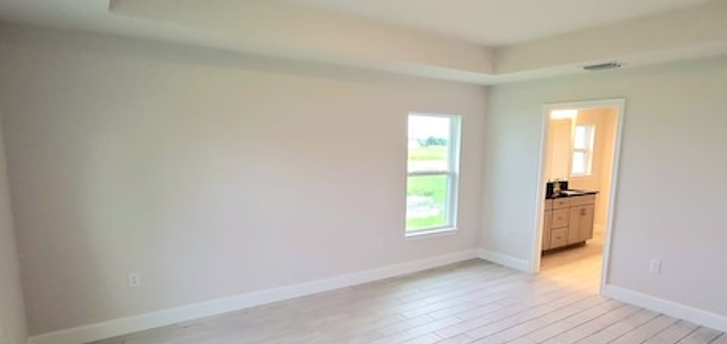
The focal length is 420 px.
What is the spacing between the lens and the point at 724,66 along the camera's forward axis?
3360mm

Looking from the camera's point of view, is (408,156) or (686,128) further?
(408,156)

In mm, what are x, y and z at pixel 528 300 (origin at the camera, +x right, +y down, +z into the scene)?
(1604, 1251, 4005)

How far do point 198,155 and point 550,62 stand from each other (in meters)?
3.19

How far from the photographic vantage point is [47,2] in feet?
7.90

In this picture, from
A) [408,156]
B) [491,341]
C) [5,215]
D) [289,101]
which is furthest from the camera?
[408,156]

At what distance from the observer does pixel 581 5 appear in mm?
3022

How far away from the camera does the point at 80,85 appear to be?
2.98 meters

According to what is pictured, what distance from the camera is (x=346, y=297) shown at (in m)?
4.04

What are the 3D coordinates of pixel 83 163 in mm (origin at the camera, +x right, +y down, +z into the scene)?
(-1990, -56, 3022)

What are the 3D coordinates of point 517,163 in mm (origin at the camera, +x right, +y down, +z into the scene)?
(1813, -95, 4959)

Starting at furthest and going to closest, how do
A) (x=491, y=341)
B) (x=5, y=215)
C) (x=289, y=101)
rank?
(x=289, y=101) > (x=491, y=341) > (x=5, y=215)

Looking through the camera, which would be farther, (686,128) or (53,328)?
(686,128)

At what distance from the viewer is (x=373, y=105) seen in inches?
171

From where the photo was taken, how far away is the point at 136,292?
327 cm

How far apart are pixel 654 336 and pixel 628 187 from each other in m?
1.39

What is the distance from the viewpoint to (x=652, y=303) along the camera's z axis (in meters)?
3.82

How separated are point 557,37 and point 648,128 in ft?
3.86

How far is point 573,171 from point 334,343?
17.9 ft

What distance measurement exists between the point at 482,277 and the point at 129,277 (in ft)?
11.4

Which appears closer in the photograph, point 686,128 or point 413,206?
point 686,128

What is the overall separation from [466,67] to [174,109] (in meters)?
2.66

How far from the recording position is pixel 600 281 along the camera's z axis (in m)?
4.45
